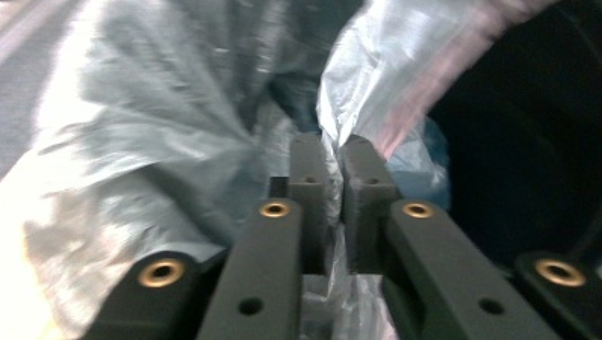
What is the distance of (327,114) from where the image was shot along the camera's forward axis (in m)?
0.137

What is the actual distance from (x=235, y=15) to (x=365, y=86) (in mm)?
136

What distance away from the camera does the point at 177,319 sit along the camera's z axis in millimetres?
54

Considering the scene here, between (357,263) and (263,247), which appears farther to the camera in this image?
(357,263)

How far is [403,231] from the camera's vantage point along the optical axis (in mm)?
70

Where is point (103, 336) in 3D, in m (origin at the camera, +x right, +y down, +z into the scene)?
(-0.030, 0.025, 0.050)

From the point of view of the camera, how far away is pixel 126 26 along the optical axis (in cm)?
17.5

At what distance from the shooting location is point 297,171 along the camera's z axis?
93 millimetres

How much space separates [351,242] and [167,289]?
49 millimetres

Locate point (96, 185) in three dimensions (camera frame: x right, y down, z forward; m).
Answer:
(-0.076, 0.006, 0.124)

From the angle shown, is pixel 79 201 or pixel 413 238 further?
pixel 79 201

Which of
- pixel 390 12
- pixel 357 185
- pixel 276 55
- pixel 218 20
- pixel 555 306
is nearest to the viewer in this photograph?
pixel 555 306

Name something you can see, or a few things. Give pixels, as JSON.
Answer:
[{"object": "bag", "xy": [161, 126]}]

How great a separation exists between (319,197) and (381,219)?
0.017 m

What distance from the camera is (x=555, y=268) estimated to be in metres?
0.062

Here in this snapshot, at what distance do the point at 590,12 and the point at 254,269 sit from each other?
0.200 metres

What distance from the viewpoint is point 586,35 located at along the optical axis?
0.160 m

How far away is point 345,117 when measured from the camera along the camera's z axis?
0.129m
